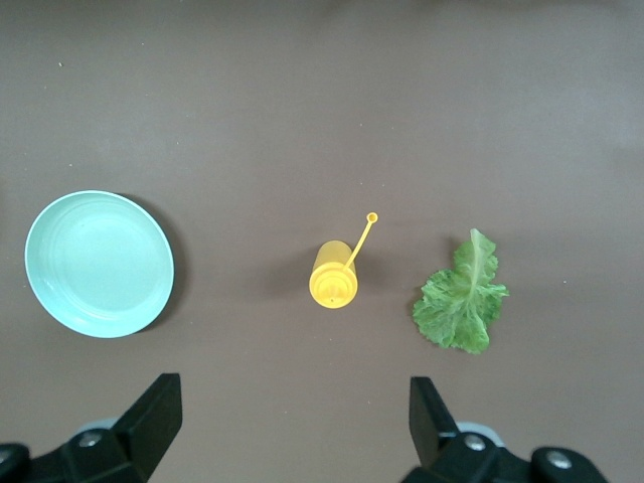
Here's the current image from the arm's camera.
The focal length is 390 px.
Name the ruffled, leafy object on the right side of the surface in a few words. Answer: A green lettuce leaf
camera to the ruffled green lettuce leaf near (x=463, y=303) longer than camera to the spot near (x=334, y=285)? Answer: yes
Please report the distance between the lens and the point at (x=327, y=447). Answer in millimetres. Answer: 572mm
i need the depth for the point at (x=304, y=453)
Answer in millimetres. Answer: 574mm
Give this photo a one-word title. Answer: Tabletop
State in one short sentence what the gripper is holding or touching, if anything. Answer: The gripper isn't holding or touching any object.
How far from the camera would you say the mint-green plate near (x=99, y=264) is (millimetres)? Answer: 528mm
